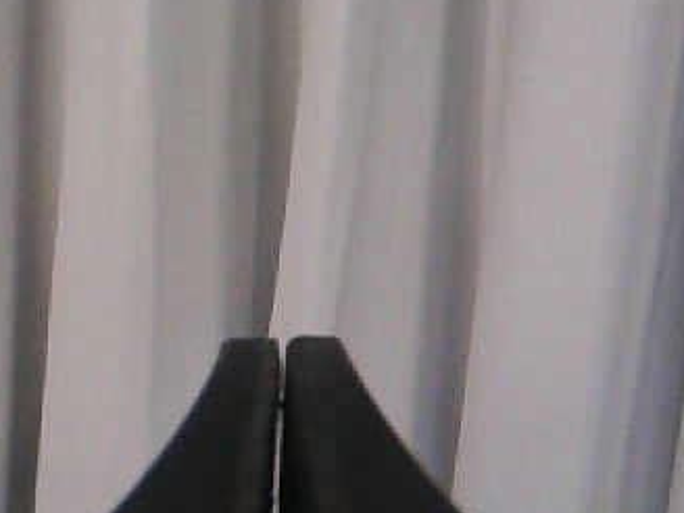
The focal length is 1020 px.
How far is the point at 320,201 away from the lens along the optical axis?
54.5 cm

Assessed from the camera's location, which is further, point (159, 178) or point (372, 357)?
point (372, 357)

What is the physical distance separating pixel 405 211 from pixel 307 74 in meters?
0.10

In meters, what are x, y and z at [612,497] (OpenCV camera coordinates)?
(0.155, 0.138, 0.623)

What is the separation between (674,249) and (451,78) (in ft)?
0.51

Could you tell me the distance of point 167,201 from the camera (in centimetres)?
55.3

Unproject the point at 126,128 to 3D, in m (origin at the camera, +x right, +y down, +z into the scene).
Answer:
(-0.114, -0.068, 0.534)

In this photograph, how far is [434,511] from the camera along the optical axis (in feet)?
0.27

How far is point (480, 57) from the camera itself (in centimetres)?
56.2

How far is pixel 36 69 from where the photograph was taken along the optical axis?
1.833ft

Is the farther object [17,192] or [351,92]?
[17,192]

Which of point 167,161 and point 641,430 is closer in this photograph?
point 167,161

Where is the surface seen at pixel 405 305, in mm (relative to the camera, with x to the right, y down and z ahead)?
(36, 28, 597)

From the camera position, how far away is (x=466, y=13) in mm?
555

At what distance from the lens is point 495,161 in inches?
22.16

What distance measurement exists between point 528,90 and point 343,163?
0.10 m

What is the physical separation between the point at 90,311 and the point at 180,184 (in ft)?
0.29

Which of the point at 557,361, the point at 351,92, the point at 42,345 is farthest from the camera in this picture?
the point at 42,345

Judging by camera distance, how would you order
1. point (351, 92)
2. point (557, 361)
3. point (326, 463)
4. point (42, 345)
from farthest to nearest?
point (42, 345) > point (557, 361) > point (351, 92) > point (326, 463)

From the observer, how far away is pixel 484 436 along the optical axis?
59.4 cm

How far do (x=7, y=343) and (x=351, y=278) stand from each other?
0.21m

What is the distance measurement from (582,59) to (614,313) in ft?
0.46

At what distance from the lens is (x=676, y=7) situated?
0.53 metres
